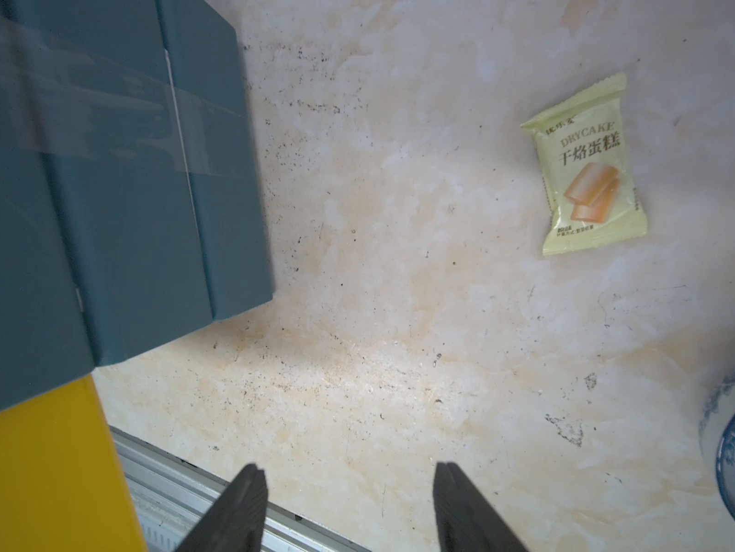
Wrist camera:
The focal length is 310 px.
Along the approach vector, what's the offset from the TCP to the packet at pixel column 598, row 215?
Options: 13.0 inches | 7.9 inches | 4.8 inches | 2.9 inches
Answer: 4.8 inches
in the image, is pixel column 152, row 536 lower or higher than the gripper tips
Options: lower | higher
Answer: lower
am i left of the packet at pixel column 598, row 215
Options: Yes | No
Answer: Yes
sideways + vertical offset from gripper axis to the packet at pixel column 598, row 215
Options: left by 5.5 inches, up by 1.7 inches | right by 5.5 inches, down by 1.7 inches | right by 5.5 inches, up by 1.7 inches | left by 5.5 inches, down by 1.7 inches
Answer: right by 5.5 inches, up by 1.7 inches
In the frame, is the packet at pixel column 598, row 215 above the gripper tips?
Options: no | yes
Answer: yes
